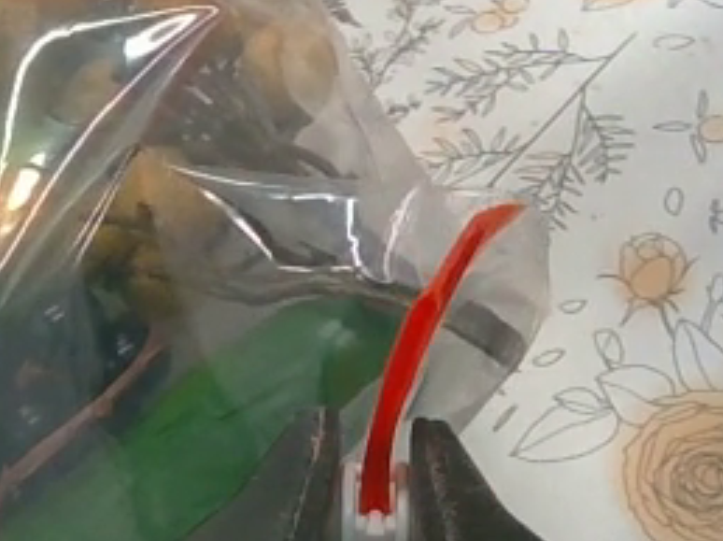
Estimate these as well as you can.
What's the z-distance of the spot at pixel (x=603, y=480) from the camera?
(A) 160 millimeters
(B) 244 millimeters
(B)
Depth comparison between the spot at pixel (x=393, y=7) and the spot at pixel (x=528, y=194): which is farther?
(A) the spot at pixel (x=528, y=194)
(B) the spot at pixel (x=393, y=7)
(B)
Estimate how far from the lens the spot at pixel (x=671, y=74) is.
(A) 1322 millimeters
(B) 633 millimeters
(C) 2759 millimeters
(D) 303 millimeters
(D)
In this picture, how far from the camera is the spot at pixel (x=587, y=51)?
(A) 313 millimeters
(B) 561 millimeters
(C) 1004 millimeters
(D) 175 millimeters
(A)
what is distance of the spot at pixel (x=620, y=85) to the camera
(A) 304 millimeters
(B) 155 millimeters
(A)
